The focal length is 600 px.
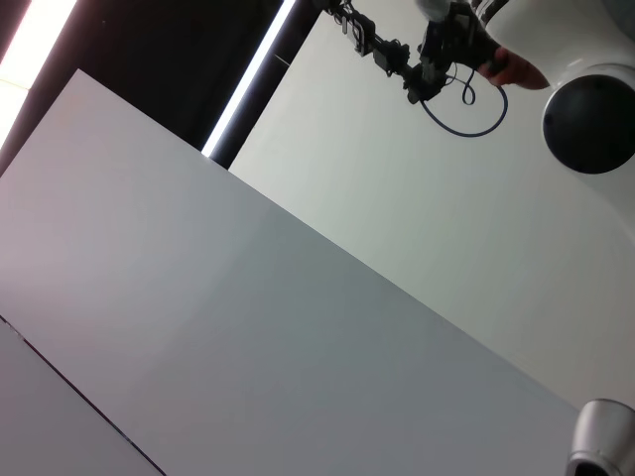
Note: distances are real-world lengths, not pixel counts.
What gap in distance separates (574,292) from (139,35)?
90.29 inches

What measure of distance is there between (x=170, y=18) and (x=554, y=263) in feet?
7.074

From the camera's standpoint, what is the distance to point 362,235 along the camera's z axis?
8.881 feet

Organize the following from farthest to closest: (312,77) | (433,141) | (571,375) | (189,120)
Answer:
1. (189,120)
2. (312,77)
3. (433,141)
4. (571,375)

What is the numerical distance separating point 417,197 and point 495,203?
12.92 inches

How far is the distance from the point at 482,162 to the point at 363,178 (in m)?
0.529

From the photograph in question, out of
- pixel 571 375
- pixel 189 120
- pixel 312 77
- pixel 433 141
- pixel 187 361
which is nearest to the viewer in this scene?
pixel 187 361

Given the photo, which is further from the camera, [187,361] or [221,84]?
[221,84]

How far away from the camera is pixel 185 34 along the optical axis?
3.146m

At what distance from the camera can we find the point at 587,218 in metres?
2.276

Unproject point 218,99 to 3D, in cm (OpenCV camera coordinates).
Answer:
(-53.1, -81.9, 350.2)

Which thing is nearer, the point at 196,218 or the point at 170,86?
the point at 196,218

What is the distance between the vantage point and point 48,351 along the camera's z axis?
880mm

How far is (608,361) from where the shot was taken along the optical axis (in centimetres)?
218.8

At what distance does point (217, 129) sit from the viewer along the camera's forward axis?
3.600 meters

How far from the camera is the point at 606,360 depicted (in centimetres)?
219.1

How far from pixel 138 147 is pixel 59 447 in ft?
1.419

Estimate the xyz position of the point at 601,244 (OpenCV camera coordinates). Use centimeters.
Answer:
(106.9, 1.2, 224.3)

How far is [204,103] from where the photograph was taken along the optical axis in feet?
11.245

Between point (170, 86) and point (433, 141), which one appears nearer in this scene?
point (433, 141)

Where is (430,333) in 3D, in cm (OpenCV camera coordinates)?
(14.9, 11.6, 75.8)

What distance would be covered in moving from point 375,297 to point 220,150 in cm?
293.7

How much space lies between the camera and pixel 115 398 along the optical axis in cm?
84.1
